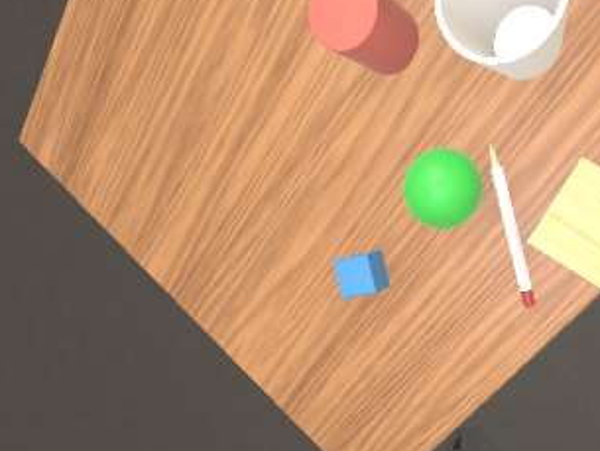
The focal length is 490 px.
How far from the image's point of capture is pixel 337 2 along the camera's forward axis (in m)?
0.329

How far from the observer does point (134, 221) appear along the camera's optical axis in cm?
55.4

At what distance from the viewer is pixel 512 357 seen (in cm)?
35.0

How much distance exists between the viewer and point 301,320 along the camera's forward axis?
0.456 meters

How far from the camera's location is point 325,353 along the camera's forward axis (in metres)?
0.446

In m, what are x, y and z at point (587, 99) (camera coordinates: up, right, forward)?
(0.086, 0.195, 0.313)

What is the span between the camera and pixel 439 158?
325 millimetres

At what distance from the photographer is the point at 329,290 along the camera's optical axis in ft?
1.435

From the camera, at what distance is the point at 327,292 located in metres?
0.439
